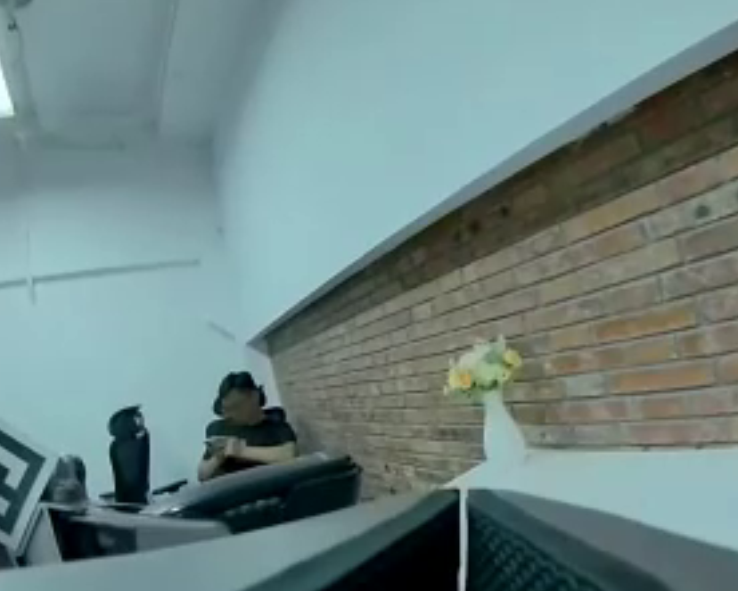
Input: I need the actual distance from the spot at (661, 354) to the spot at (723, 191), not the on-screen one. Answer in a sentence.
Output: A string stretched from the spot at (661, 354) to the spot at (723, 191) would measure 32.8 centimeters.
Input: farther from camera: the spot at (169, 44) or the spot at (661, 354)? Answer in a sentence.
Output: Comparing the spot at (661, 354) and the spot at (169, 44), the more distant object is the spot at (169, 44).
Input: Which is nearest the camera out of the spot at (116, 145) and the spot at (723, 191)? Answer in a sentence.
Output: Between the spot at (116, 145) and the spot at (723, 191), the one that comes first in depth is the spot at (723, 191).
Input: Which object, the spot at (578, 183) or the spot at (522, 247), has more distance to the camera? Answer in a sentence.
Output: Of the two, the spot at (578, 183) and the spot at (522, 247), the farther is the spot at (522, 247).
